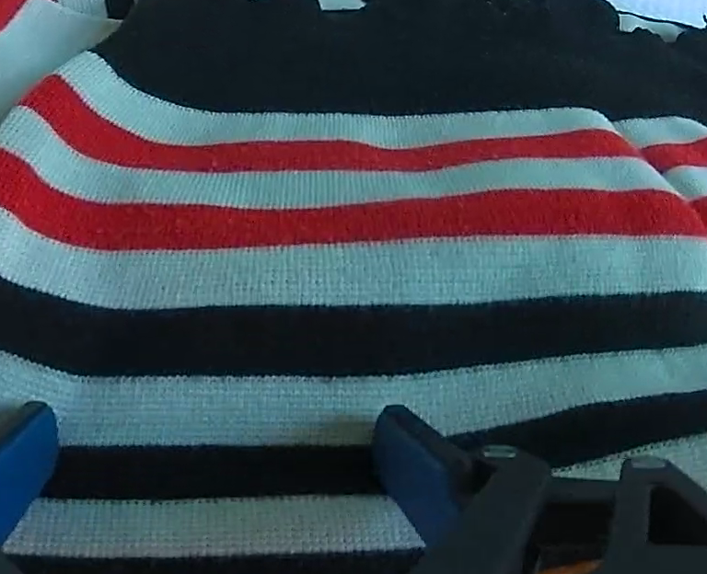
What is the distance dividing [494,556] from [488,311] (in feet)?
0.338

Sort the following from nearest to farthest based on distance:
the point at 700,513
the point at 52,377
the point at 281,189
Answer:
the point at 700,513, the point at 52,377, the point at 281,189

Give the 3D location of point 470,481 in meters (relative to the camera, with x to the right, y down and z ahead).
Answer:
(0.020, 0.031, 0.108)

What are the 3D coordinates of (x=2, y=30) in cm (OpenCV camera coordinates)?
(-13.2, -10.0, 22.6)

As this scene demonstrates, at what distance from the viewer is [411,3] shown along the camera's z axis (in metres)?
0.315

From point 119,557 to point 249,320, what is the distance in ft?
0.209

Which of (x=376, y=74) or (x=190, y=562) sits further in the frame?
(x=376, y=74)

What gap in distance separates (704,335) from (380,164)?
112mm

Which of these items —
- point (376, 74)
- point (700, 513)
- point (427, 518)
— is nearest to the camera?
point (700, 513)

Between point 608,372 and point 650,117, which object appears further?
point 650,117

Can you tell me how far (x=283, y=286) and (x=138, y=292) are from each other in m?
0.036

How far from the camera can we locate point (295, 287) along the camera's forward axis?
170 mm

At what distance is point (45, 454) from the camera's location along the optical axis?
12.5 centimetres

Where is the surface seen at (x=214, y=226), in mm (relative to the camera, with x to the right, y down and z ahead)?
(-37, -16, 181)

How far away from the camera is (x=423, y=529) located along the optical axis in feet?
0.393

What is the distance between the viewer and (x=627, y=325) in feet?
0.588

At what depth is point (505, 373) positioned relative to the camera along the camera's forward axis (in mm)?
167

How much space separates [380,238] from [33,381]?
0.096 metres

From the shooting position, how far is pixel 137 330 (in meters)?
0.158

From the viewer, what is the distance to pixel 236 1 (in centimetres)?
26.8

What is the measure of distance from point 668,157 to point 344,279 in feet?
0.456

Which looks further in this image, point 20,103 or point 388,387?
point 20,103

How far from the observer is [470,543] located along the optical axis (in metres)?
0.079
